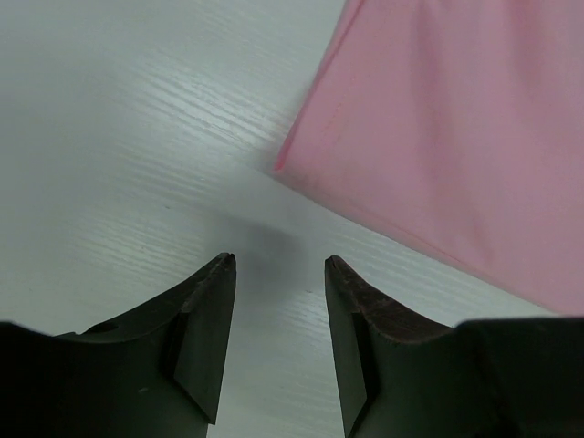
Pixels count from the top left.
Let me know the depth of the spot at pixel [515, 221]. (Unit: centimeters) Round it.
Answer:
It's 18 cm away.
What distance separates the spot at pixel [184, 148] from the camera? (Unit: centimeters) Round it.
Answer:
Maybe 16 cm.
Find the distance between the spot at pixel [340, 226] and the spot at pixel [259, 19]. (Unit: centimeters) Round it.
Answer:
About 10 cm, straight-line.
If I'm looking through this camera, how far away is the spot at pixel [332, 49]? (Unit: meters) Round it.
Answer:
0.16 m from the camera.
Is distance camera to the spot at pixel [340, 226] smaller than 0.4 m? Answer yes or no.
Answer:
Yes.
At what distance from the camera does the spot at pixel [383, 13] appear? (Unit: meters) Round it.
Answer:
About 0.16 m.
